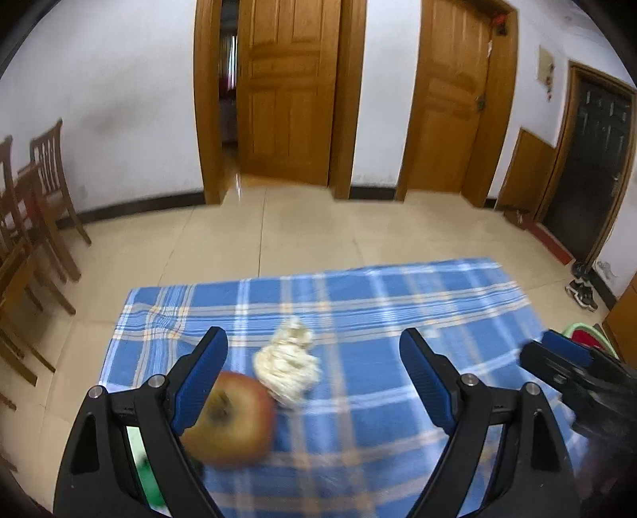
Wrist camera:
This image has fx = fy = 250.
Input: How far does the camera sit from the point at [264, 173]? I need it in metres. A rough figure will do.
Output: about 1.9 m
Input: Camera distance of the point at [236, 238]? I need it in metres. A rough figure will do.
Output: about 1.3 m
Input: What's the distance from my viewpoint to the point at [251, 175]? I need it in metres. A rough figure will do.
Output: about 1.9 m
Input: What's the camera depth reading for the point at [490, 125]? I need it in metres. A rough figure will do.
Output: about 1.4 m
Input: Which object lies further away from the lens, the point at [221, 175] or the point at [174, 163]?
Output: the point at [221, 175]
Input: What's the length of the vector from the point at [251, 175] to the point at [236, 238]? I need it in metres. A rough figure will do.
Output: about 0.9 m
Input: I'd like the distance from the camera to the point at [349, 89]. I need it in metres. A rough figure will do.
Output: about 1.2 m
